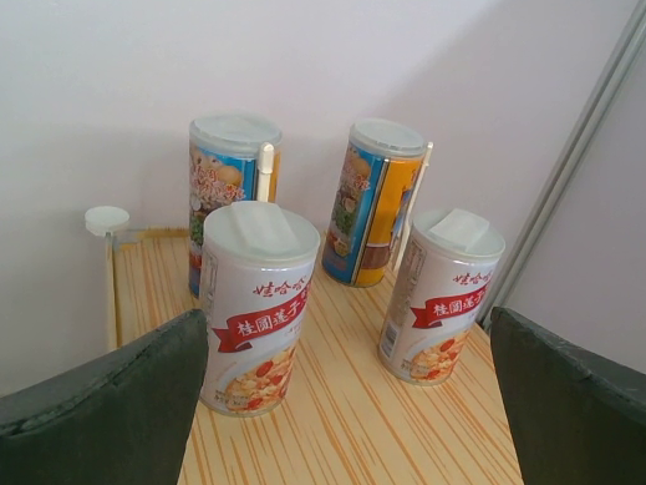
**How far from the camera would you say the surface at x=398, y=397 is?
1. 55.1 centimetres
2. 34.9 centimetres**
2.

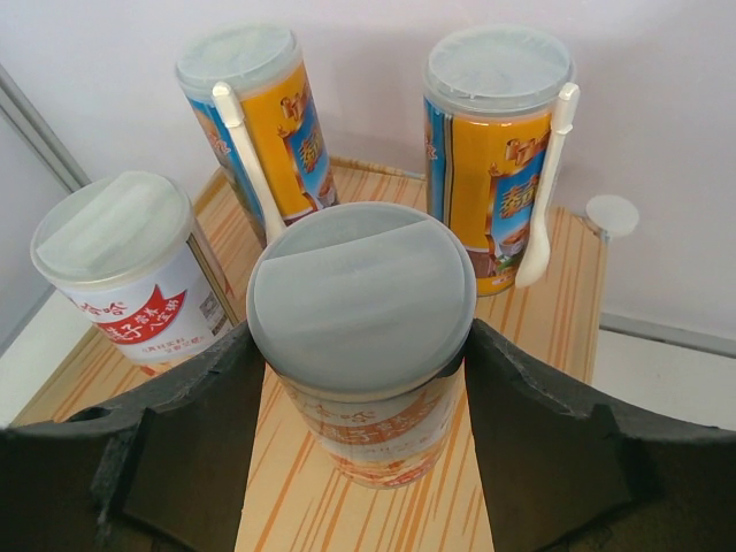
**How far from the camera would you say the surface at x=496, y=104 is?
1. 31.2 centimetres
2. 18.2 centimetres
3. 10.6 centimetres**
2.

